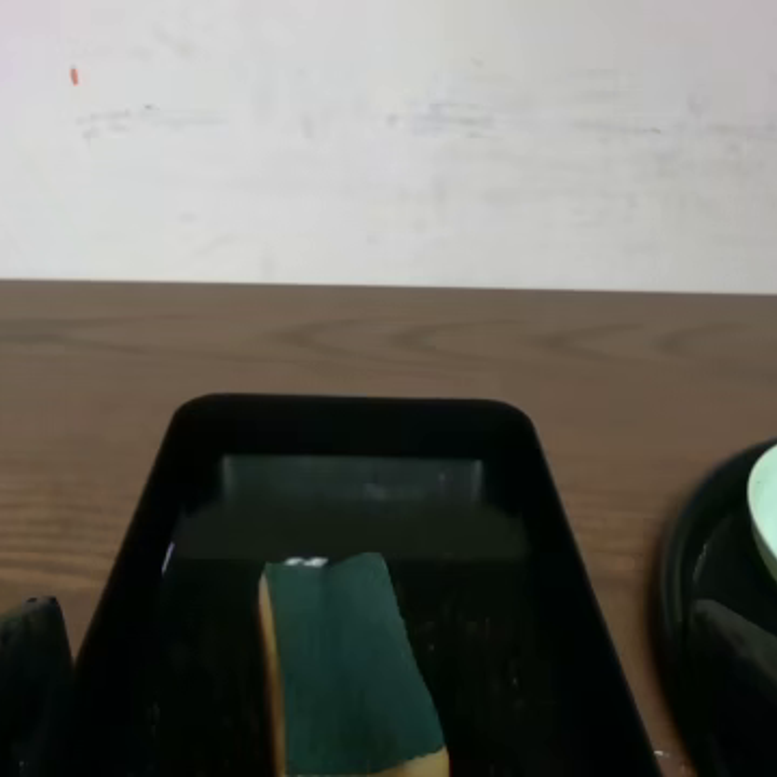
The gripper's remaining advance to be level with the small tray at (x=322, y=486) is 24.6cm.
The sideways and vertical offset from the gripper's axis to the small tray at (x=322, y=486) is 2.7cm to the left and 14.1cm down.
